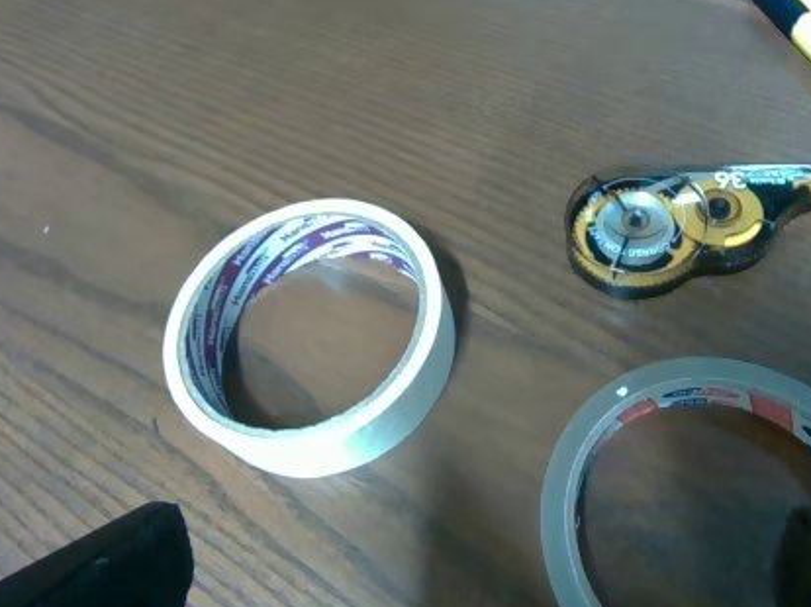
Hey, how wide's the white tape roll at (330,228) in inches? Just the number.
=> 3.4
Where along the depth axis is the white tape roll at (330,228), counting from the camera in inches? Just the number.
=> 8.9
